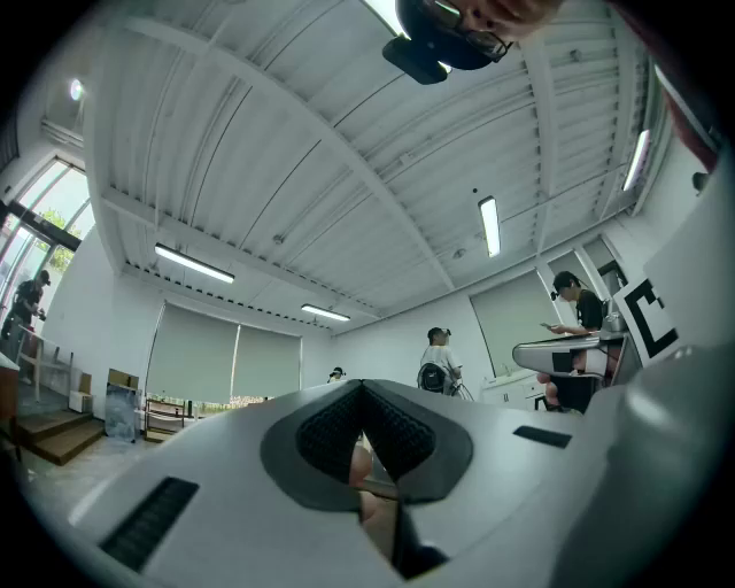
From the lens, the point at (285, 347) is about 3.96 meters away.
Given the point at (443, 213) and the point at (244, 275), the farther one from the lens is the point at (244, 275).
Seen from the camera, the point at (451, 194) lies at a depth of 1.60 meters.
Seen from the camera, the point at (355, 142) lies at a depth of 1.13 meters.
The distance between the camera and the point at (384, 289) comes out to 3.32 meters.
